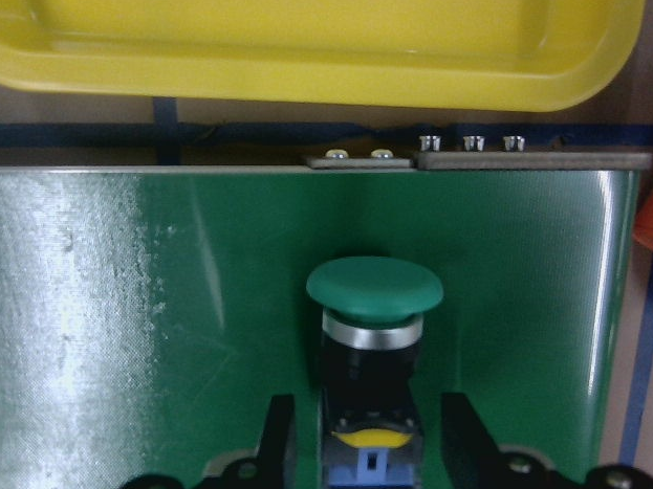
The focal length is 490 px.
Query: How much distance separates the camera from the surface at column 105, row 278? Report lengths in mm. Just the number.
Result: 156
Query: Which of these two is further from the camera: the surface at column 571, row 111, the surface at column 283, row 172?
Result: surface at column 571, row 111
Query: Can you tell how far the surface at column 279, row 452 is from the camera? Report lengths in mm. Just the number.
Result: 121
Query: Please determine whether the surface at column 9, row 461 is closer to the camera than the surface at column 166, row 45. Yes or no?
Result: Yes.
